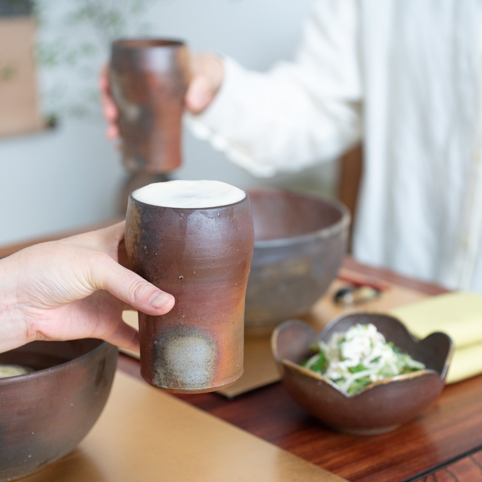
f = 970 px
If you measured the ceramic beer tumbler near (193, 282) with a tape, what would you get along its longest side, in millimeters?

136mm

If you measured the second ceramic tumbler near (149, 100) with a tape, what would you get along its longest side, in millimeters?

142mm

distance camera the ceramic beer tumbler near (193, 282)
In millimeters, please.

620mm

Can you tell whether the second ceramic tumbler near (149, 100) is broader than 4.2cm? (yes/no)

Yes

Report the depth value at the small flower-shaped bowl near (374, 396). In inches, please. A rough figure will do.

29in

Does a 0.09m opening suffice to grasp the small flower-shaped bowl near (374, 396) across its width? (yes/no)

No

